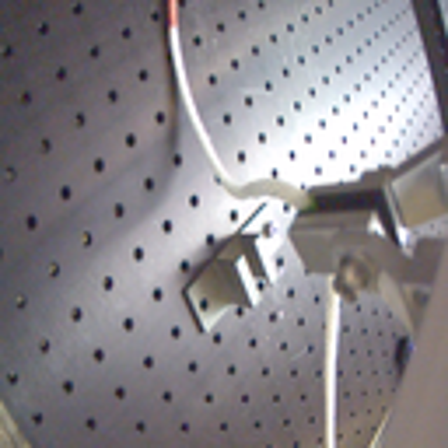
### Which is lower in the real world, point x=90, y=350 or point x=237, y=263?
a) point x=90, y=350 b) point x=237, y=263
a) point x=90, y=350

